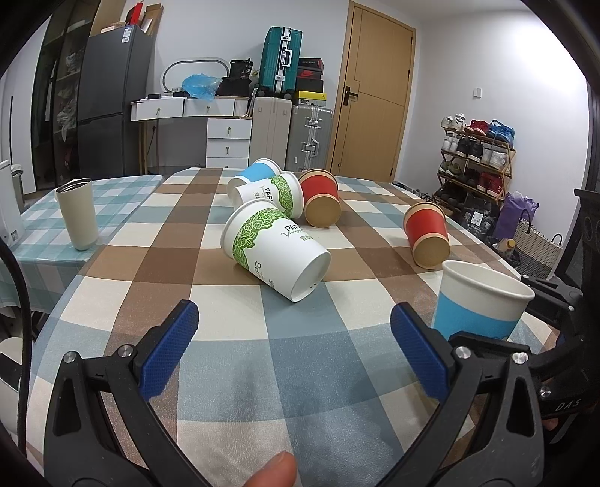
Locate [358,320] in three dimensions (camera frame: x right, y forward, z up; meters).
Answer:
(0.066, 0.226, -0.086)

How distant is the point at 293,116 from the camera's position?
1.884 metres

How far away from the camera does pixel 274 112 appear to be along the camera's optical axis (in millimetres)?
1842

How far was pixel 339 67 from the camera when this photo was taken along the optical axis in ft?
6.950

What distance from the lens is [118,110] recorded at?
1.329 metres

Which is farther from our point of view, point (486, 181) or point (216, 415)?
point (486, 181)

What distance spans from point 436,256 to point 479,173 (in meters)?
2.136

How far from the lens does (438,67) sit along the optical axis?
1913 millimetres

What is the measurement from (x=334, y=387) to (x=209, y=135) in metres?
2.167

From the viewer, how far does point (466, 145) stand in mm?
1621

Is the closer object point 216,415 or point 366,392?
point 216,415

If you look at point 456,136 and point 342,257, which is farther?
point 456,136

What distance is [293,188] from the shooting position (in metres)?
0.368

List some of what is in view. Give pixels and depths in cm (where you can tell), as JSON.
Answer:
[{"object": "green-and-white cup", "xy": [274, 249], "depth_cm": 21.6}, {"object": "red cup", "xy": [321, 202], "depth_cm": 37.4}, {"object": "shoe rack", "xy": [476, 157], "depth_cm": 153.3}, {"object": "blue cup", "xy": [253, 174], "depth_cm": 42.1}, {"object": "beige tumbler", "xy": [79, 214]}]

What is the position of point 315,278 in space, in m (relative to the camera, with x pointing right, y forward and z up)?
(0.020, 0.240, -0.041)

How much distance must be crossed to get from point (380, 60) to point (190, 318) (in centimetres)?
326.5

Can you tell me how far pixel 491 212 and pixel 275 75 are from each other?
231.4 cm

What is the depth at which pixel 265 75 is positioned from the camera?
173.9 cm
